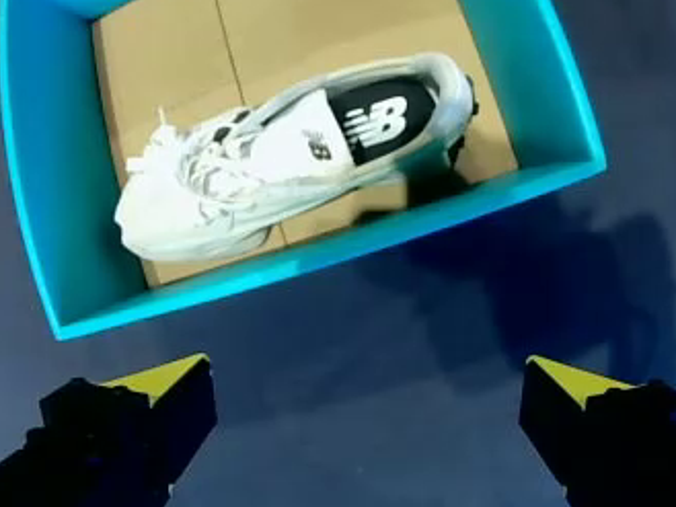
[request] depth from camera for the spot at pixel <218, 503>
Use m. A rough figure will do. Return JSON.
[reply] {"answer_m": 0.42}
[request] I want to know how far the spot at pixel <407, 204> is from the spot at pixel <586, 220>. Use m. A rough figure will do. Return JSON.
[reply] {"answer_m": 0.17}
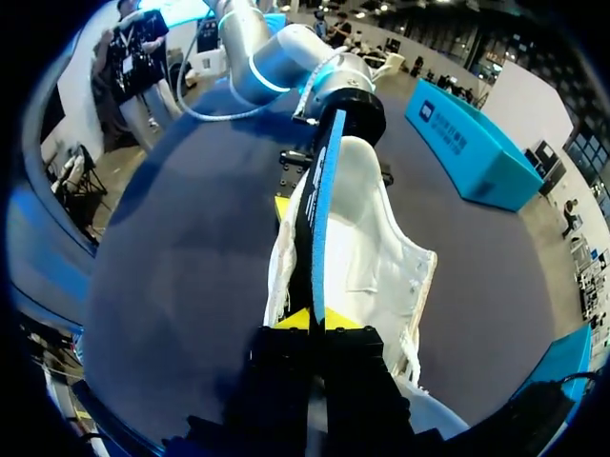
[request] depth from camera for the spot at pixel <214, 342>
Use m. A rough figure will do. Return JSON.
[reply] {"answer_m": 0.15}
[request] I want to know how far the spot at pixel <214, 342> is from the spot at pixel <289, 253>. Use m. A rough figure will do. Return JSON.
[reply] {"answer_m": 0.13}
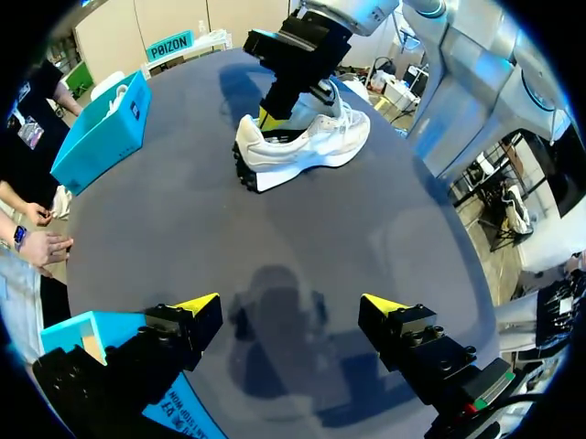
[request] depth from camera for the spot at pixel <212, 318>
Use m. A rough figure will do. Return JSON.
[reply] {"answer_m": 0.09}
[request] I want to know how far the spot at pixel <390, 372> is from the spot at pixel <305, 166>. Use m. A rough figure will do. Return JSON.
[reply] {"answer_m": 0.39}
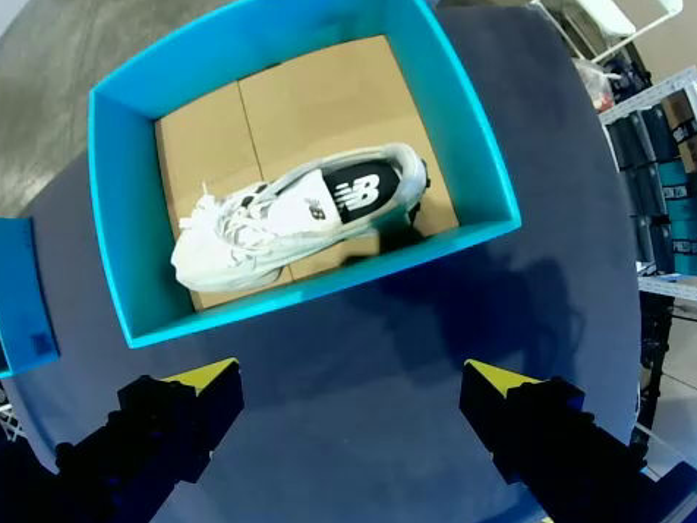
[request] depth from camera for the spot at pixel <344, 142>
Use m. A rough figure will do. Return JSON.
[reply] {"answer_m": 0.35}
[request] I want to know how far the spot at pixel <393, 236> is from the spot at pixel <552, 60>. Use m. A rough figure will do. Return JSON.
[reply] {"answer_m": 0.40}
